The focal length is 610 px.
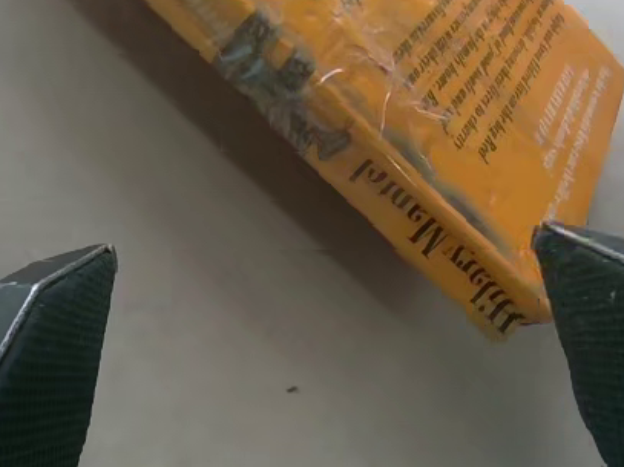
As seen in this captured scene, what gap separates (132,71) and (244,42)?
0.128ft

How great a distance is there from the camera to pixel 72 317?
8.0 centimetres

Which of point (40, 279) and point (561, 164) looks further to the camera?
point (561, 164)

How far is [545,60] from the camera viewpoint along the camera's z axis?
22.1 centimetres

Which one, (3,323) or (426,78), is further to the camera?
(426,78)

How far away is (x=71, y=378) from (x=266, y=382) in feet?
0.242

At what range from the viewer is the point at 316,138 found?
156mm

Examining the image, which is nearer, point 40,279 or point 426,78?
point 40,279

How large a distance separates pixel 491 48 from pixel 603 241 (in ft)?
0.431

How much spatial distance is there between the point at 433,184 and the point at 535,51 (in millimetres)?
96

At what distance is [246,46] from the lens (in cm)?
15.0

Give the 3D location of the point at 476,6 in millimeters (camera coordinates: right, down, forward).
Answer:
(55, -77, 207)

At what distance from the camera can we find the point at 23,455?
65 millimetres

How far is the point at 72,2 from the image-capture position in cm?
16.9

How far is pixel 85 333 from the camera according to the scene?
8.5 centimetres

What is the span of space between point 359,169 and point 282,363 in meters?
0.053

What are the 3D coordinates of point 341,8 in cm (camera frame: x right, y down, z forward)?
(0.8, -6.1, 16.4)

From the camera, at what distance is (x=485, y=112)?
185mm

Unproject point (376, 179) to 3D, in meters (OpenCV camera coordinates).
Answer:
(0.016, -0.014, 0.156)

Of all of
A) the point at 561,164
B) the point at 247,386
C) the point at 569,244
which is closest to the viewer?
the point at 569,244

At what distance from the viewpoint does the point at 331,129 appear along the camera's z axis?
0.502ft

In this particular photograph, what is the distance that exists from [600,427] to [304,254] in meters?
0.098

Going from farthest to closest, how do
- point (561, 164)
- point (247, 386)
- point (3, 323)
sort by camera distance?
point (561, 164) > point (247, 386) > point (3, 323)
